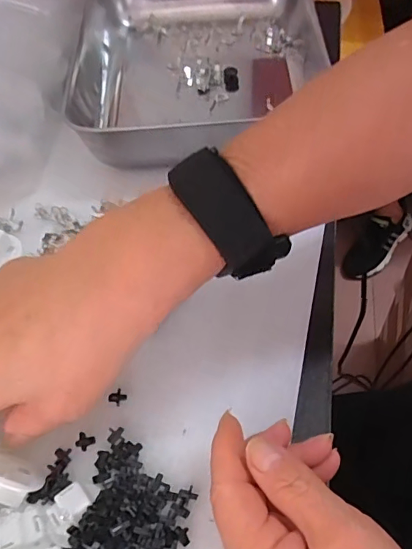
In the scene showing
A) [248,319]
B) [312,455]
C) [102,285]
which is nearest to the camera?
[102,285]

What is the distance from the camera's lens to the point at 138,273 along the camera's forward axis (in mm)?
204

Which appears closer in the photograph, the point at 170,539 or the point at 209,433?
the point at 170,539

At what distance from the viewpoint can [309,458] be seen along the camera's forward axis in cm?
22.5

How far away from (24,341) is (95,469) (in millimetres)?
97

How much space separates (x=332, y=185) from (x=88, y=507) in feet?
0.650

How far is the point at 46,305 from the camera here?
0.690ft

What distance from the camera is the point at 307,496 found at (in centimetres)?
18.2

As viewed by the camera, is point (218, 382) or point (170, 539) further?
point (218, 382)

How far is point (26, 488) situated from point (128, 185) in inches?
9.39

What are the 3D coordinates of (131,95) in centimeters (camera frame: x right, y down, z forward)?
(-7.6, -19.1, 58.6)

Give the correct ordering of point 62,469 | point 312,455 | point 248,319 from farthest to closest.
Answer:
point 248,319 > point 62,469 > point 312,455

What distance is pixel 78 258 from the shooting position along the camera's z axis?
0.701 feet

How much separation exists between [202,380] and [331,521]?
0.132m

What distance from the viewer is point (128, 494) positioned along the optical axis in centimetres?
24.5

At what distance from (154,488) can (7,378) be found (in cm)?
9.7

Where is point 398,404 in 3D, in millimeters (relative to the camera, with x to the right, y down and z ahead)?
(214, 145, 480)

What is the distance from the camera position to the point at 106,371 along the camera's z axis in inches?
8.46

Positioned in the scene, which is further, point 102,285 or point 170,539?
point 170,539

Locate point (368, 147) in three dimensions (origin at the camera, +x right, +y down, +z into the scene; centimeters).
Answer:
(7.1, -5.3, 20.6)

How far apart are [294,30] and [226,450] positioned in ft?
1.468

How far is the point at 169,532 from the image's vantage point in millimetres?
234

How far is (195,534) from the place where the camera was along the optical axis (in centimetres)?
23.4
